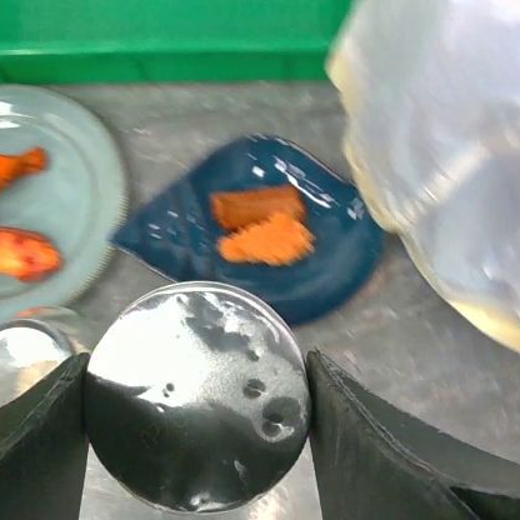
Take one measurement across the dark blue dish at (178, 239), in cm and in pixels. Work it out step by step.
Physical size: about 16.6 cm
Edges: (178, 178), (356, 290)
Size in the image = sqrt((356 - 178)^2 + (290 - 178)^2) = 210 px
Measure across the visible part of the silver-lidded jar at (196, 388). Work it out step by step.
Physical size: about 5.5 cm
Edges: (196, 281), (196, 511)
Size in the image = 511 - 281 = 230 px
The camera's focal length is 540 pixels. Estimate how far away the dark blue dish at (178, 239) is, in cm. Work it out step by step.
Depth = focal length * physical size / size in the image = 540 * 16.6 / 210 = 42.7 cm
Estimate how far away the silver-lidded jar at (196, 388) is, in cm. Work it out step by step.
Depth = focal length * physical size / size in the image = 540 * 5.5 / 230 = 12.9 cm
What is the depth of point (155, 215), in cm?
43.5
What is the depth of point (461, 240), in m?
0.287
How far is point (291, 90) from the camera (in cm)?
48.3
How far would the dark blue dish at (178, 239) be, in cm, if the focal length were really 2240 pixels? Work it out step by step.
Depth = focal length * physical size / size in the image = 2240 * 16.6 / 210 = 177.1 cm
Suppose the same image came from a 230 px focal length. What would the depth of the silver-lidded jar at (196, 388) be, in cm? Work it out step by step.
Depth = focal length * physical size / size in the image = 230 * 5.5 / 230 = 5.5 cm
